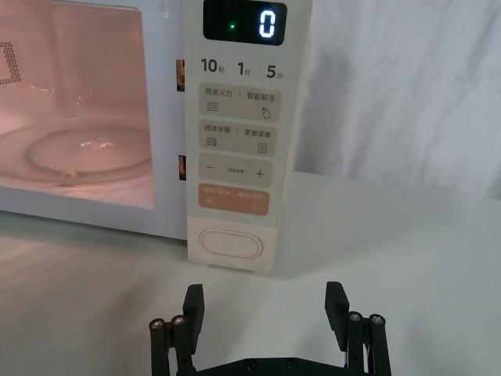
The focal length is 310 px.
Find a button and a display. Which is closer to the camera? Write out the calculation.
Button: at (229, 245), depth ~ 27.9 cm
Display: at (266, 23), depth ~ 19.3 cm
Compare the depths: 19.3 < 27.9
Answer: display
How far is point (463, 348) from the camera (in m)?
0.253
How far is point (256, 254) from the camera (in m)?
0.281
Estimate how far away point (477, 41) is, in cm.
47.9
